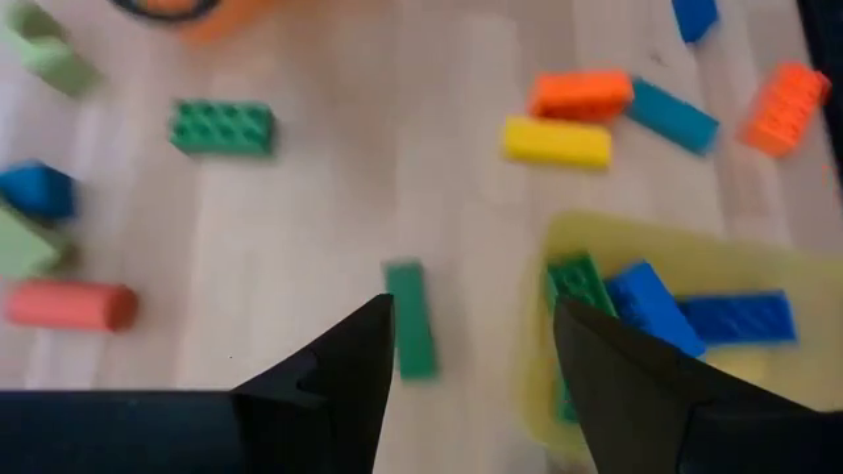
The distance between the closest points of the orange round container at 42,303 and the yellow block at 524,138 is 26 cm.
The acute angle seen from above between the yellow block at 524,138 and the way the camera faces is 87°.
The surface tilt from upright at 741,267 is 87°.
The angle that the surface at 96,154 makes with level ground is 0°.
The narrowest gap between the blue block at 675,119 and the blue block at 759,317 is 10 cm.
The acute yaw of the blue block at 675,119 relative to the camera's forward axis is 60°.
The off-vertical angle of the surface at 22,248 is 55°.
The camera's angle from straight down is 14°.
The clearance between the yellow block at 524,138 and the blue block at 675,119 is 3 cm.
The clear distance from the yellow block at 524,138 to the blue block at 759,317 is 10 cm.
